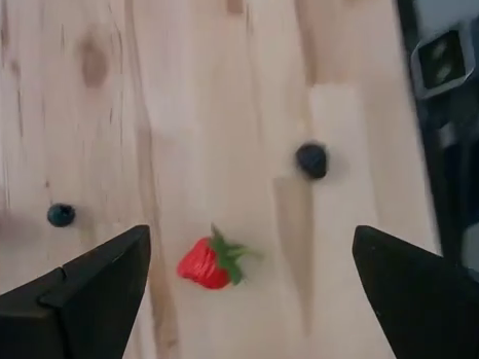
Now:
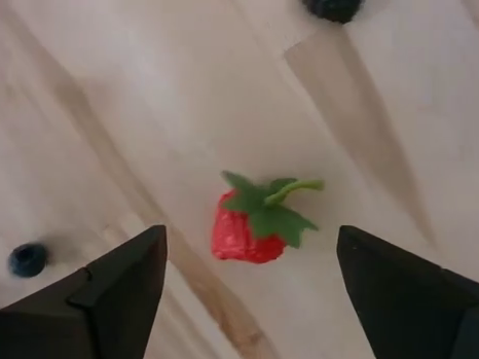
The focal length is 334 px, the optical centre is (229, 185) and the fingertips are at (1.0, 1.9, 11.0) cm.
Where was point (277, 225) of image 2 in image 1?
[229, 267]
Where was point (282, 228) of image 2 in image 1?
[231, 270]
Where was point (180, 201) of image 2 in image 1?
[173, 227]
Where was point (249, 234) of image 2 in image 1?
[211, 266]
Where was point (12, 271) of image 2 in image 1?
[48, 216]
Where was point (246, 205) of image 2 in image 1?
[217, 248]
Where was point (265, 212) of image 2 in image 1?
[225, 259]
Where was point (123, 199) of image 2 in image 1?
[140, 208]
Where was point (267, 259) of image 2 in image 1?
[212, 288]
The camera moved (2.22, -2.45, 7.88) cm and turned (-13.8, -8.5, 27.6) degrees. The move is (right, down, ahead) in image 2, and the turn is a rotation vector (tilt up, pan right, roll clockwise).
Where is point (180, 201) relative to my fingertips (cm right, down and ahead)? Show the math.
In image 1: (173, 227)
Lens distortion: small
With the camera's turn undone = (173, 227) rotated by (13.8, 8.5, -27.6) degrees = (228, 158)
Shift in x = 228 - 180 = 48 px
Pixels from centre = 228 - 229 = -1 px
Depth = (focal length × move right - pixels from centre × move ahead) / shift = (334 × 2.22 - (-1) × 7.88) / 48 = (741.48 - (-7.88)) / 48 = 749.36 / 48 = 15.6 cm
Right of the camera = (x - centre x) × depth / focal length = (180 - 229) × 15.6 / 334 = -2.3 cm
Down from the camera = (y - centre y) × depth / focal length = (201 - 185) × 15.6 / 334 = 0.7 cm
From the fingertips = (right, down, depth) - fingertips = (-2.3, 0.7, 15.6) - (1.0, 1.9, 11.0) = (-3.3, -1.2, 4.6) cm
Would closing now pinch that exact spot? no
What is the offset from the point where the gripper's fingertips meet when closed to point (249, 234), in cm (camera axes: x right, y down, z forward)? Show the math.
In image 1: (211, 266)
Lens distortion: small
With the camera's turn undone = (211, 266) rotated by (13.8, 8.5, -27.6) degrees = (279, 175)
Shift in y = 175 - 234 = -59 px
Pixels from centre = 175 - 185 = -10 px
Depth = (focal length × move down - pixels from centre × move ahead) / shift = (334 × (-2.45) - (-10) × 7.88) / (-59) = (-818.3 - (-78.8)) / (-59) = -739.5 / (-59) = 12.5 cm
Right of the camera = (x - centre x) × depth / focal length = (249 - 229) × 12.5 / 334 = 0.7 cm
Down from the camera = (y - centre y) × depth / focal length = (234 - 185) × 12.5 / 334 = 1.8 cm
From the fingertips = (right, down, depth) - fingertips = (0.7, 1.8, 12.5) - (1.0, 1.9, 11.0) = (-0.3, -0.1, 1.5) cm
Would closing now pinch that exact spot? maybe
